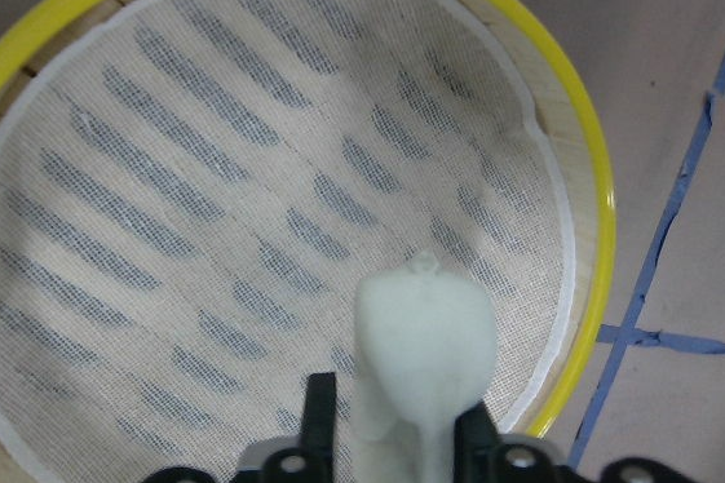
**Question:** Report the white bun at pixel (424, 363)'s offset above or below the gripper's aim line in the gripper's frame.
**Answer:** Up by 1.7 centimeters.

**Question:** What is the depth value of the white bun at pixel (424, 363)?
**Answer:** About 15.1 centimeters.

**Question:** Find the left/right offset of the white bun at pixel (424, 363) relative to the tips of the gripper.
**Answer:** Right by 0.8 centimeters.

